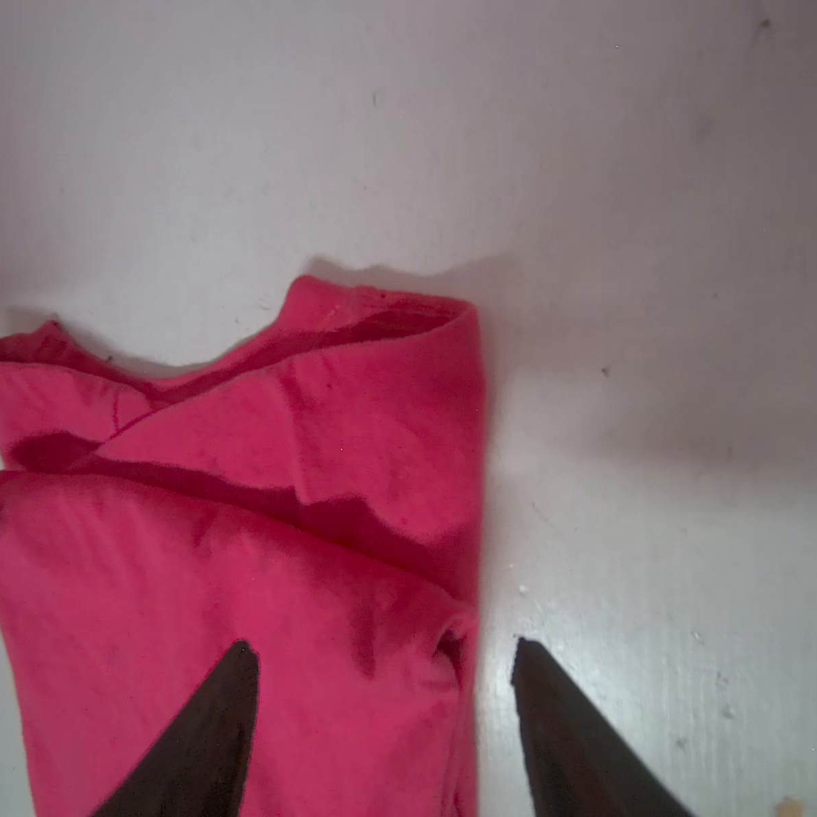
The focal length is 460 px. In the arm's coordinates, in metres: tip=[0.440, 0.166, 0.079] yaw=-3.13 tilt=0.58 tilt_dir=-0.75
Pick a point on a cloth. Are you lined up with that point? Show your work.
Cloth: at (175, 601)
Spot straight below the gripper: (454, 557)
Error right in the image ≈ -0.102 m
Error up in the image ≈ -0.026 m
Image right, in the arm's axes = (cos(yaw), sin(yaw)) = (cos(-3.13), sin(-3.13)) = (-1.000, -0.012)
Image up, in the arm's axes = (-sin(yaw), cos(yaw)) = (0.012, -1.000)
Move = error right × image right + error up × image up = -0.102 × (-1.000, -0.012) + (-0.026) × (0.012, -1.000) = (0.102, 0.027) m
New position = tip + move = (0.440, 0.166) + (0.102, 0.027) = (0.542, 0.193) m
Distance to move = √(0.102² + 0.027²) = 0.106 m
Lined up (within 0.02 m)? 0.106 ≥ 0.02, so no
